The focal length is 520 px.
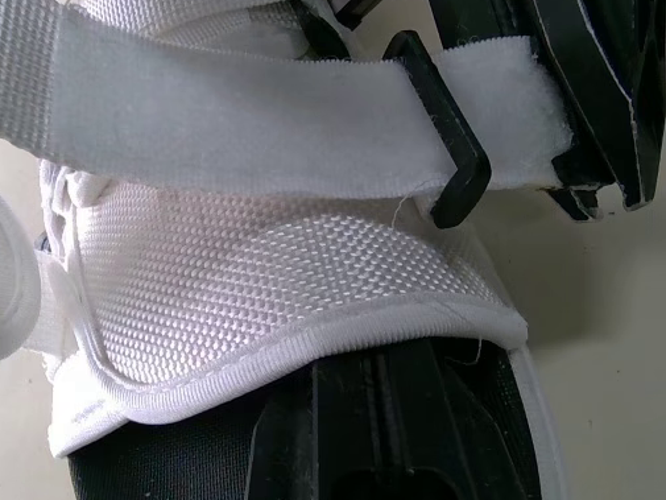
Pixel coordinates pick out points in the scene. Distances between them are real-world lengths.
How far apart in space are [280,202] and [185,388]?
32 millimetres

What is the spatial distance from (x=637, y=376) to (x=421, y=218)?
59 mm

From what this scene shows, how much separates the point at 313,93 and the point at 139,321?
4.9cm

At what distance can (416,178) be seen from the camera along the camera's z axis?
3.00 inches

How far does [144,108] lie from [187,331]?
3.4 centimetres

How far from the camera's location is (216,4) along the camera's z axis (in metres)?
0.096

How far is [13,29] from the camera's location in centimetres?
6.2

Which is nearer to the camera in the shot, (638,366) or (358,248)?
(358,248)

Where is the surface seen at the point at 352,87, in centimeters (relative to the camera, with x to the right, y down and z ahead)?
(0.3, -2.3, 7.5)

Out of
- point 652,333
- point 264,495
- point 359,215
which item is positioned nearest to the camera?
point 264,495

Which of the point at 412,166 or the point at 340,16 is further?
the point at 340,16

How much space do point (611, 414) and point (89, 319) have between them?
10.4cm

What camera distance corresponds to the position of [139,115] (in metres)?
0.066

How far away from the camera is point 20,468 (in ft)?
0.560

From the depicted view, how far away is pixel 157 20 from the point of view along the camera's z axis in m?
0.096

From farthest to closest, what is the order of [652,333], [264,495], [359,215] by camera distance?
[652,333] → [359,215] → [264,495]

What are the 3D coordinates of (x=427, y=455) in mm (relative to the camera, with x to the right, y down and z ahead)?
(10, 23, 57)

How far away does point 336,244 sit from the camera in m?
0.075

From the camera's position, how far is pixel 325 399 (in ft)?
0.200

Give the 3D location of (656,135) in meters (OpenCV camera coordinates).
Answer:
(0.047, -0.017, 0.078)

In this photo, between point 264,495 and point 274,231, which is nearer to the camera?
point 264,495

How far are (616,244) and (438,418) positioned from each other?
81 mm

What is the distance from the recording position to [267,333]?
0.071m
